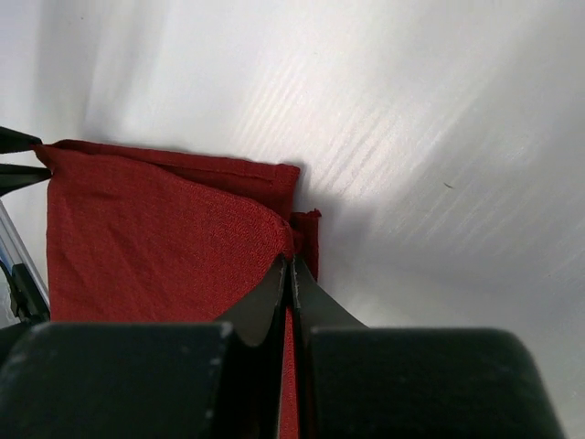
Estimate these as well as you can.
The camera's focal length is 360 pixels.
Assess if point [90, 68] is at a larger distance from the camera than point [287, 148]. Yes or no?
Yes
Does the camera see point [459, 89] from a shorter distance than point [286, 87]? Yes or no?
Yes
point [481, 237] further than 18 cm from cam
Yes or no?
No
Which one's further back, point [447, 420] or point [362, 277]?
point [362, 277]
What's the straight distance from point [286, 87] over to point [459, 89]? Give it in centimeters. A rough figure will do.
7
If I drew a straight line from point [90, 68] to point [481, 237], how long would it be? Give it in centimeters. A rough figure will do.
27
